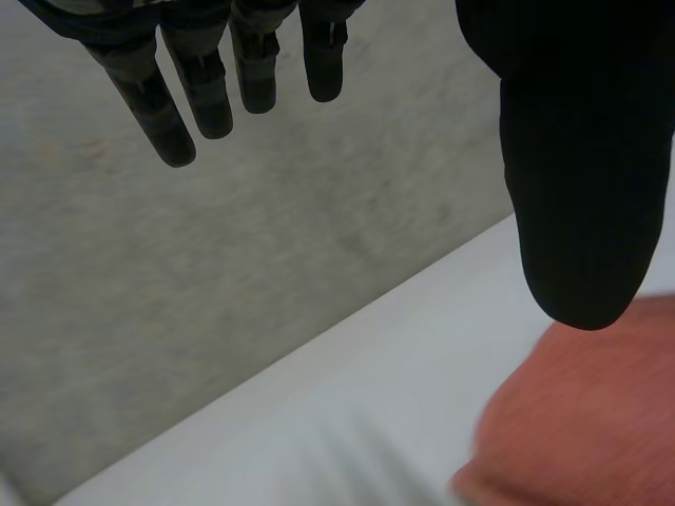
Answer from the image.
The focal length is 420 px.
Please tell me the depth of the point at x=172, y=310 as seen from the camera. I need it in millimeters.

roughly 626 mm

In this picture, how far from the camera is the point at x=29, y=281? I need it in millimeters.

roughly 570 mm

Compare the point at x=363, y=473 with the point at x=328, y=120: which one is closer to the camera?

the point at x=363, y=473

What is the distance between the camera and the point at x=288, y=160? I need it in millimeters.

roughly 672 mm

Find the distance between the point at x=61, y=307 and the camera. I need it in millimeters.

roughly 583 mm

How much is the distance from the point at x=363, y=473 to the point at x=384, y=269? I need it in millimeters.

roughly 438 mm

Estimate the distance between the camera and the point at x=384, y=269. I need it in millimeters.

roughly 725 mm

